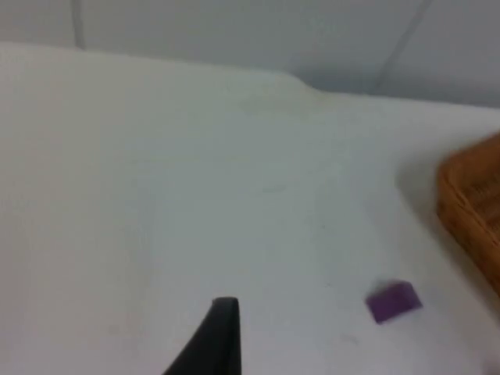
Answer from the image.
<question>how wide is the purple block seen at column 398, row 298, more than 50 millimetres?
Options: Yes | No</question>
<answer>No</answer>
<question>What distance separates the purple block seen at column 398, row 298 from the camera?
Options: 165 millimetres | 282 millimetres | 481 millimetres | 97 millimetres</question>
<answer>481 millimetres</answer>
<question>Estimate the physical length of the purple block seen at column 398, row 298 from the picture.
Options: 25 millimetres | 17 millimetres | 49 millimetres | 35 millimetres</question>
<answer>49 millimetres</answer>
